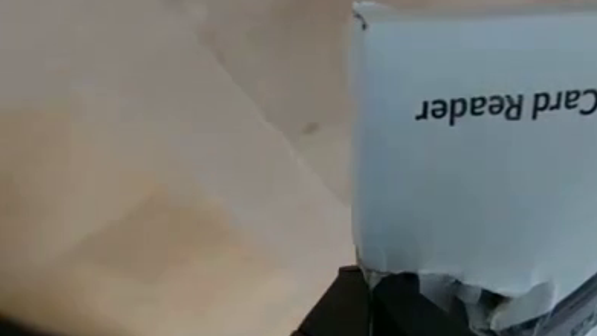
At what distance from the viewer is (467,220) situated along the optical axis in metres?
0.097

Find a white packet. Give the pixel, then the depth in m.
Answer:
(559, 173), 0.095 m

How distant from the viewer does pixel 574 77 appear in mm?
88

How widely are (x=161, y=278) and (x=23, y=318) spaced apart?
0.069 metres

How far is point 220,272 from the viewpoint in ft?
0.801

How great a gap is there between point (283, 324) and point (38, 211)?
14.8 cm

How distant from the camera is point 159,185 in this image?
0.655 ft

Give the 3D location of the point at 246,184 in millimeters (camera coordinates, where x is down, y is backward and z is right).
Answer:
(7, -207, -21)

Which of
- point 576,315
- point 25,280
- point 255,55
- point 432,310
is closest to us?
point 432,310

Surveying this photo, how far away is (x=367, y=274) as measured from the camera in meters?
0.098

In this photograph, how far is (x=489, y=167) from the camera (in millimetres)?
93

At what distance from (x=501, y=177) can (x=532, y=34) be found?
27 mm

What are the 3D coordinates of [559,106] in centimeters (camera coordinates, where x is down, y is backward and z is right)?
(-1.1, -8.9, 4.8)

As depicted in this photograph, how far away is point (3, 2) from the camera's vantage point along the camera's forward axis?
0.148m

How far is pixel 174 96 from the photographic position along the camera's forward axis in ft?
0.573

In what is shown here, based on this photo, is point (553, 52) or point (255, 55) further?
point (255, 55)

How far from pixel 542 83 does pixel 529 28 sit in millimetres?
11

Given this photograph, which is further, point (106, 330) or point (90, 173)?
point (106, 330)
